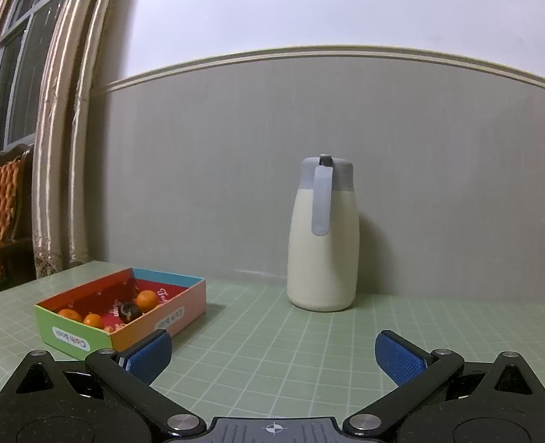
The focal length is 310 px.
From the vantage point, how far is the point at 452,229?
0.587 meters

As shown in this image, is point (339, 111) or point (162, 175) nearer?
point (339, 111)

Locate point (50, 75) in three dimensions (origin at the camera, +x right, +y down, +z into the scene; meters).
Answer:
(-0.688, -0.486, 0.715)

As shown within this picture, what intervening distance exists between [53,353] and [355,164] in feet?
2.107

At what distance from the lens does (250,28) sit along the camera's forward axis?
70.6 cm

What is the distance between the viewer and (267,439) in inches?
1.91

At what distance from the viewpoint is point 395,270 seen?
62.8cm

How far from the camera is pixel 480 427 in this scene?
4.2 centimetres

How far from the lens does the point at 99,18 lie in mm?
740

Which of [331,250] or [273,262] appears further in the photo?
[273,262]

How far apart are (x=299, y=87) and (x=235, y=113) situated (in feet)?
0.534

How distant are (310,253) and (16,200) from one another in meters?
0.971

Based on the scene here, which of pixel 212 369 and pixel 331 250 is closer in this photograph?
pixel 212 369

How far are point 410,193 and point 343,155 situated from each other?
6.50 inches

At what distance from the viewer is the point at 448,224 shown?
1.935ft

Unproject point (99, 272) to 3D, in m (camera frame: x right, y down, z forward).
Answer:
(-0.437, 0.119, 0.693)

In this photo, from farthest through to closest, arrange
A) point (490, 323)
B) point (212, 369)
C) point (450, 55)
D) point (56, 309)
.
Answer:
point (450, 55) → point (490, 323) → point (56, 309) → point (212, 369)

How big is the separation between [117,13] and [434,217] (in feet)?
3.924

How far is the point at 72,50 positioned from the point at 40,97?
18.8 cm

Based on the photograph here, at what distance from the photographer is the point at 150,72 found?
0.780 metres

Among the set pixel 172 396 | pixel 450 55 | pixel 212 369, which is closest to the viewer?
pixel 172 396

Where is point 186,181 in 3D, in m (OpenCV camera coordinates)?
(-0.214, -0.103, 0.761)

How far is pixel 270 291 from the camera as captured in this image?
63.7cm
